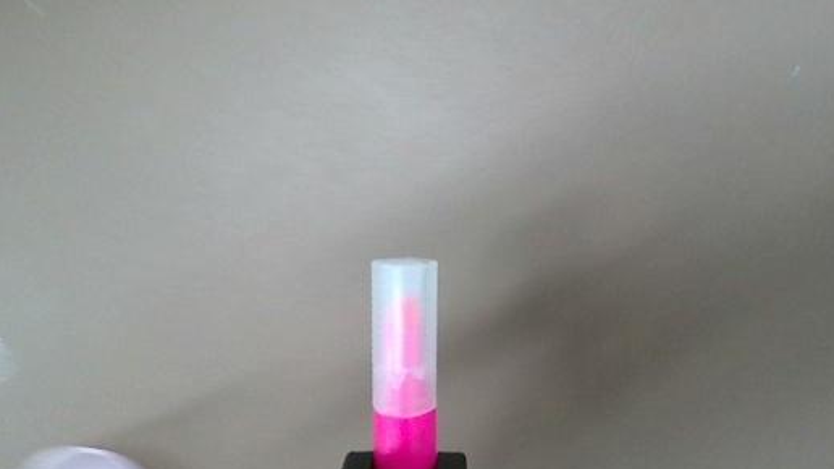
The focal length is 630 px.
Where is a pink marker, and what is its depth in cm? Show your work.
Location: (403, 282)
Opposite edges: (375, 446), (435, 446)
Apparent size = 435 - 375 = 60 px
Physical size: about 1.4 cm
Depth = focal length * physical size / apparent size = 630 * 1.4 / 60 = 14.7 cm
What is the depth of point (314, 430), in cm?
35.1
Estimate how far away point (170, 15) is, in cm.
31.3
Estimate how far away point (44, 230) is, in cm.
33.6
